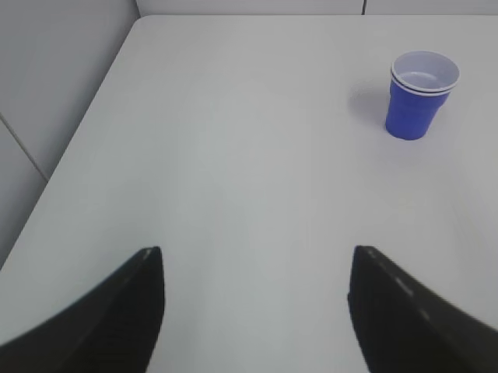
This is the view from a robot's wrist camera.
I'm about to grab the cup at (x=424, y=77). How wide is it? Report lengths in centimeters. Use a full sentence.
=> The estimated width of the cup at (x=424, y=77) is 6.1 cm.
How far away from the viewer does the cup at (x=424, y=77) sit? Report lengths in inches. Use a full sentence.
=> The z-distance from the camera to the cup at (x=424, y=77) is 17.9 in.
